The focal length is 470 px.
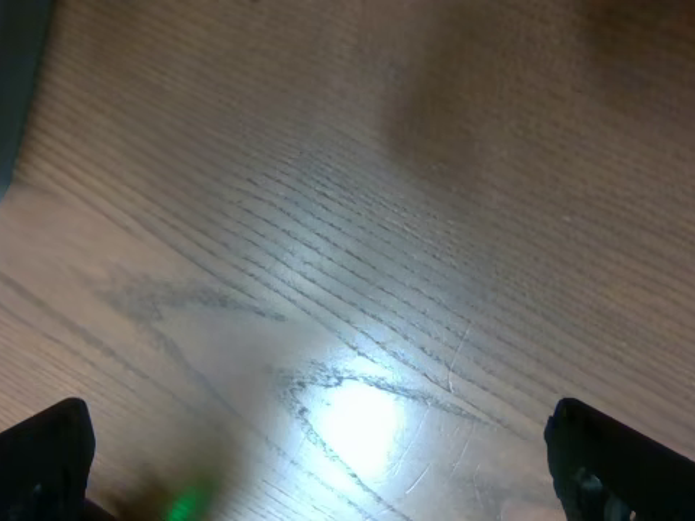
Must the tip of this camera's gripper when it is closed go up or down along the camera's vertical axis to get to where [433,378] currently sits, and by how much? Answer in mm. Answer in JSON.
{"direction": "down", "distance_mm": 22}

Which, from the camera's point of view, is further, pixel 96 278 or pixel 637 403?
pixel 96 278

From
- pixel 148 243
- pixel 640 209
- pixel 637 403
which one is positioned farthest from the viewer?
pixel 148 243

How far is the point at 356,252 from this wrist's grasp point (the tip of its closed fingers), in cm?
12.7

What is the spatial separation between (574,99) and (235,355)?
19.3 cm

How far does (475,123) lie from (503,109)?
1.1cm

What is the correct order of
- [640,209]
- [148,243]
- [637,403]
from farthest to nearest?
[148,243], [637,403], [640,209]

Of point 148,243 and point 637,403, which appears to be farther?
point 148,243

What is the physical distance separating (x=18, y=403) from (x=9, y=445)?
282 mm

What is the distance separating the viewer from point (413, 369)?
0.23 meters

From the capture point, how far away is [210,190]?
8.73 inches

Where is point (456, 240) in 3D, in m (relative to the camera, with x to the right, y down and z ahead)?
(0.046, -0.008, 0.205)

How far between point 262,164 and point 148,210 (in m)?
0.07

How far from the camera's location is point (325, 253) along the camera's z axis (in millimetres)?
220

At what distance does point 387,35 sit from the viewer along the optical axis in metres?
0.19

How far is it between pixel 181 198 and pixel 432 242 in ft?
0.40

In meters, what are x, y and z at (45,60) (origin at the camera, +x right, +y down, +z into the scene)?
(-0.148, -0.099, 0.219)

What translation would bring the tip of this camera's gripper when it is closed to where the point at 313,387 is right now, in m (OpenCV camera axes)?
(-0.010, 0.031, 0.146)

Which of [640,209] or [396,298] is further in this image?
[396,298]

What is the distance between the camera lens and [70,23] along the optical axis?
0.21 metres

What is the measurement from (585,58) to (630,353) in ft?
0.40

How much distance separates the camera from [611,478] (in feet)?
0.24

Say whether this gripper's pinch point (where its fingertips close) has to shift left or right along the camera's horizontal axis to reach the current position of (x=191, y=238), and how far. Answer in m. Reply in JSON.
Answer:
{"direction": "left", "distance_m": 0.071}

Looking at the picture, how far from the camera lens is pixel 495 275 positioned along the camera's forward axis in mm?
206

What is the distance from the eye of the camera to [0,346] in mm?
281

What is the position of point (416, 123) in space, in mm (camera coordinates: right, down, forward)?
(28, -56, 195)

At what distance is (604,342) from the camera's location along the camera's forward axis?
20.5cm
